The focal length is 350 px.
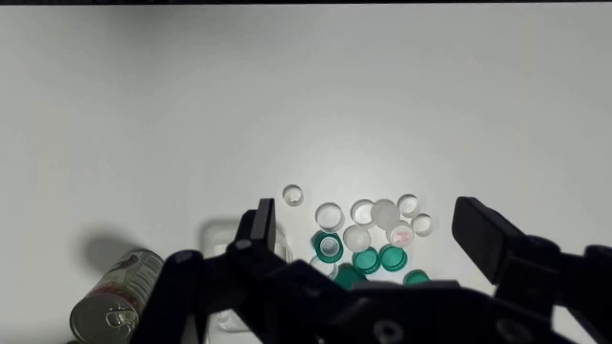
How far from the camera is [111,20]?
409mm

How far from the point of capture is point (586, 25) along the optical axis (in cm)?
46.3

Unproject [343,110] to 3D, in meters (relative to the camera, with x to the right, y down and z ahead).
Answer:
(0.049, -0.083, 0.457)

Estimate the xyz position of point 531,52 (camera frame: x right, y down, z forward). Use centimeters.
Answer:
(29.8, -16.0, 46.3)

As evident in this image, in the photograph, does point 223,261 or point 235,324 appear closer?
point 223,261

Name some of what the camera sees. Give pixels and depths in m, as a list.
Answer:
- bowl (215, 233): 0.479 m

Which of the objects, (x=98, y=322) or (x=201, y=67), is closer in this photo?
(x=98, y=322)

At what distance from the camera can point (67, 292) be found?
48.1 cm

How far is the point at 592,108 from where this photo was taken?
48.9cm

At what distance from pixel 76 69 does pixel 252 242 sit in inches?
16.52

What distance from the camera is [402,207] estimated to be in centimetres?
49.5

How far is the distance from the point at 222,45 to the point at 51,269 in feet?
1.232

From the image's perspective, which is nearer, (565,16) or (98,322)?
(98,322)

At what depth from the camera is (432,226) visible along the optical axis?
0.506 meters

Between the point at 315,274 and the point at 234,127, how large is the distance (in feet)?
1.231

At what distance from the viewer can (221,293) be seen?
0.113 meters

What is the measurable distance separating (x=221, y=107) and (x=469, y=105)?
32.8cm

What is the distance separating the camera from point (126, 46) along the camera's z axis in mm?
417
